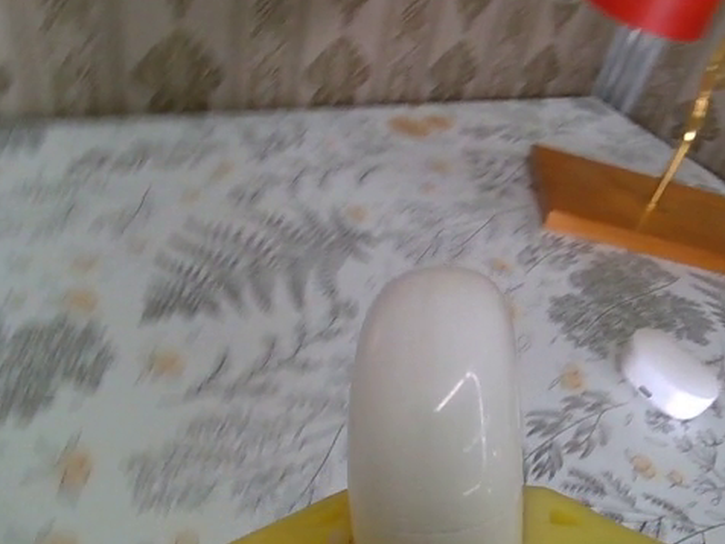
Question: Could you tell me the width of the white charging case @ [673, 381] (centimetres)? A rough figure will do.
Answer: 4

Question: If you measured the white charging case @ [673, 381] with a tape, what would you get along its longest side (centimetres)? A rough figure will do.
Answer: 5

